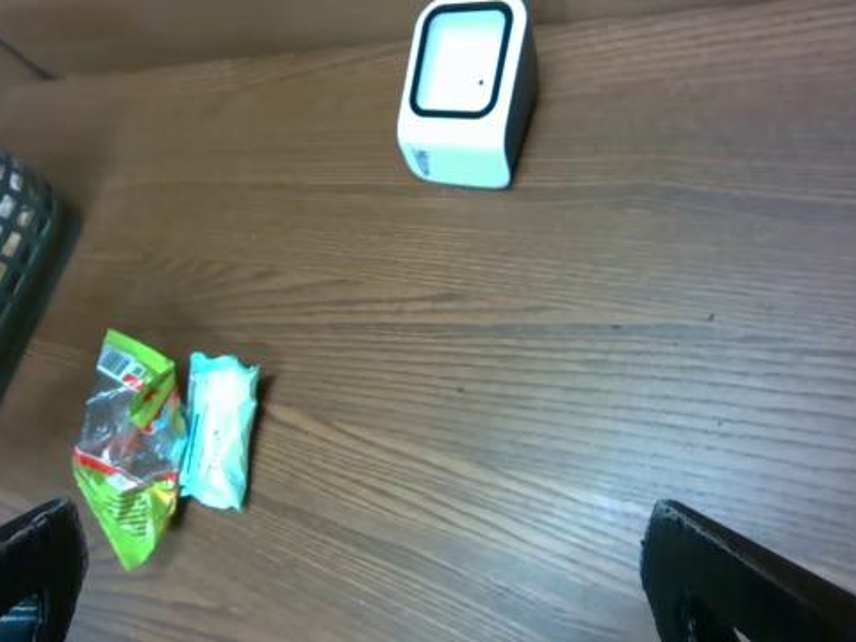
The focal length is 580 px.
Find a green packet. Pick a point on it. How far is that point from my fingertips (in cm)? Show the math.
Where the fingertips would meet: at (359, 530), depth ≈ 9.5 cm
Green packet: at (129, 448), depth ≈ 47.9 cm
Ahead = object depth - fingertip depth = 47.9 - 9.5 = 38.4 cm
Right of the fingertips ≈ -19.2 cm
Down from the fingertips ≈ 7.4 cm
Total distance = √(ahead² + right² + down²) = √(38.4² + (-19.2)² + 7.4²) = 43.6 cm
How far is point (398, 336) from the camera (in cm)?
46.5
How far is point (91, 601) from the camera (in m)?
0.515
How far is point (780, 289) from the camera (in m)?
0.356
